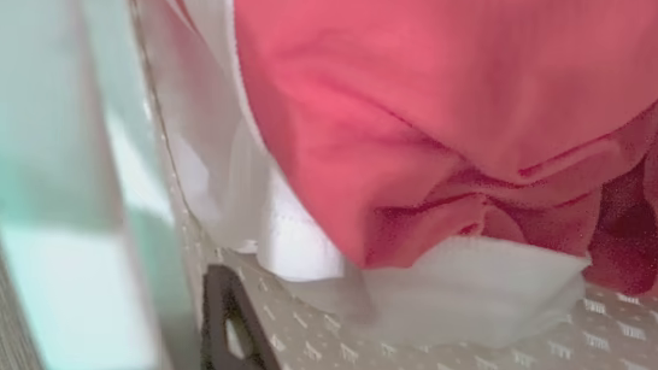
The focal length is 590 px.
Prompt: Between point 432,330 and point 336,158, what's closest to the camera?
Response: point 336,158

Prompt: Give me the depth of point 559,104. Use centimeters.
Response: 16.1

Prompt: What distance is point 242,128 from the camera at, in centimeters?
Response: 13.8

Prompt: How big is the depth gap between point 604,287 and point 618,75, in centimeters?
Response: 3.1

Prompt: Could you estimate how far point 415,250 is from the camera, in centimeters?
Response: 16.2

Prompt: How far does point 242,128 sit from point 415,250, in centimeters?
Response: 5.7

